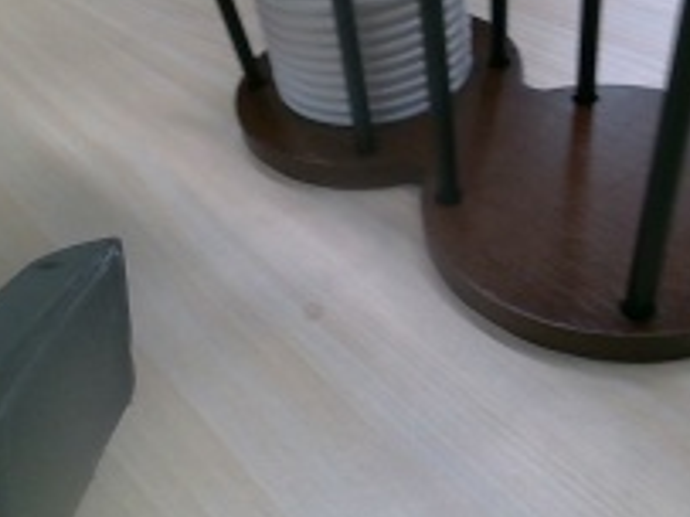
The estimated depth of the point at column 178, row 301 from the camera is 9 in.
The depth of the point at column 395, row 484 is 7 in.
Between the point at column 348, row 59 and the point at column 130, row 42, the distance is 7 in.
